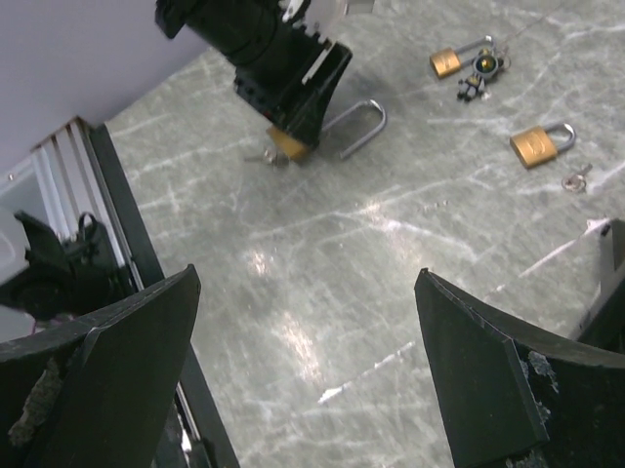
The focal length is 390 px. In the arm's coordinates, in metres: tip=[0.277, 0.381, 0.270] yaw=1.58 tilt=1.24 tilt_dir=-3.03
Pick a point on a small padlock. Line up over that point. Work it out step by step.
Small padlock: pixel (532, 145)
Where the gripper would land: (389, 336)
Error right in the image ≈ 0.158 m
Error up in the image ≈ 0.182 m
Image right, in the arm's axes = (cos(yaw), sin(yaw)) = (cos(1.58), sin(1.58)) = (-0.009, 1.000)
Image up, in the arm's axes = (-sin(yaw), cos(yaw)) = (-1.000, -0.009)
Move = error right × image right + error up × image up = 0.158 × (-0.009, 1.000) + 0.182 × (-1.000, -0.009) = (-0.183, 0.156) m
New position = tip + move = (0.277, 0.381) + (-0.183, 0.156) = (0.094, 0.537) m
Length of the move = √((-0.183)² + 0.156²) = 0.240 m
Lined up before moving (within 0.02 m)? 0.240 ≥ 0.02, so no
